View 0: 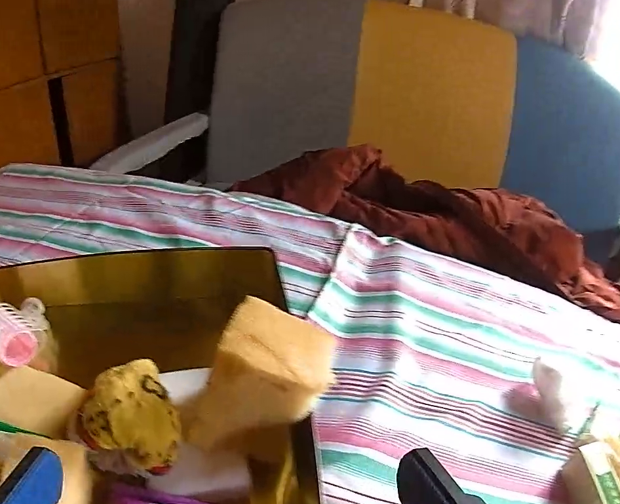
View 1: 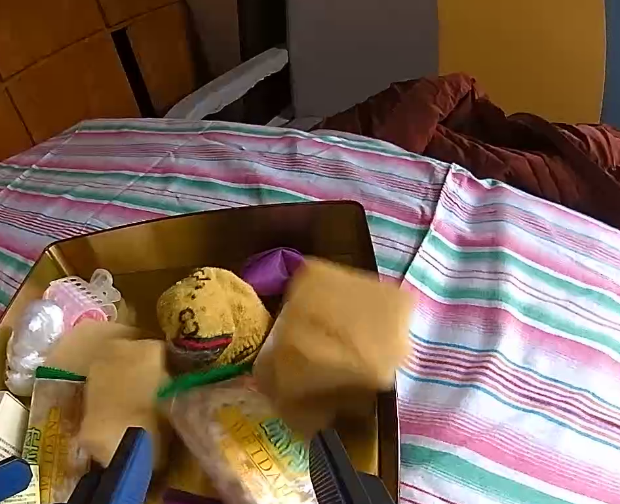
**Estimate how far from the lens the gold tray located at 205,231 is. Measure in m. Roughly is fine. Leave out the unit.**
0.32

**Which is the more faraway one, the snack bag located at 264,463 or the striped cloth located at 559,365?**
striped cloth

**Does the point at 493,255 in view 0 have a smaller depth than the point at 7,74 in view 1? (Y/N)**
Y

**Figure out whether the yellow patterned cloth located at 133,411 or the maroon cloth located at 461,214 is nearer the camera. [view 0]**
yellow patterned cloth

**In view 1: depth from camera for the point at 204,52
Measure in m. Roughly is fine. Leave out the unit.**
1.40

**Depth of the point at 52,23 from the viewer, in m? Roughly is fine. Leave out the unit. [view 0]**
0.94

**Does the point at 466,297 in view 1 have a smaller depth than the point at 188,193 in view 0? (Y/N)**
Y

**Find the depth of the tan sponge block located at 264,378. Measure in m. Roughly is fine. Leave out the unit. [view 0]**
0.18

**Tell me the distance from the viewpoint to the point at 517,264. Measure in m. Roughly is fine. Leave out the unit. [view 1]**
0.31

